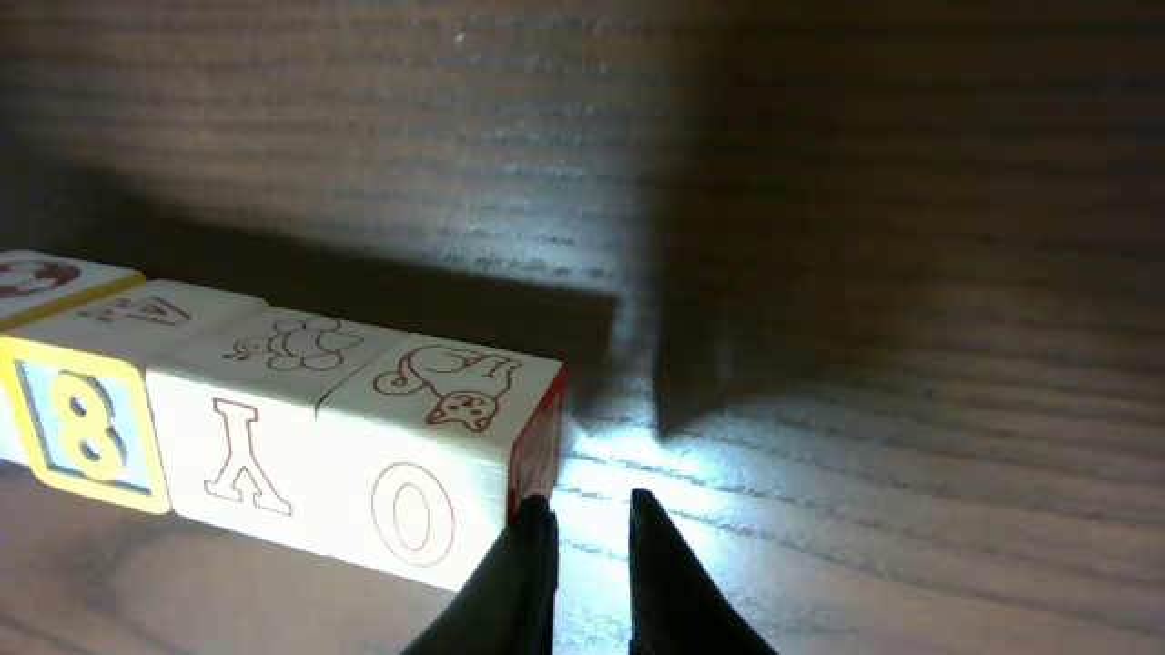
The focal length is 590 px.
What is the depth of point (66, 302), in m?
0.107
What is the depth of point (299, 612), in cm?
15.0
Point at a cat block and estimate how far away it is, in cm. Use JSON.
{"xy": [50, 282], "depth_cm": 11.1}
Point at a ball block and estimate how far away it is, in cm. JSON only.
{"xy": [439, 424], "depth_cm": 8.7}
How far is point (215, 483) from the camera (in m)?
0.098
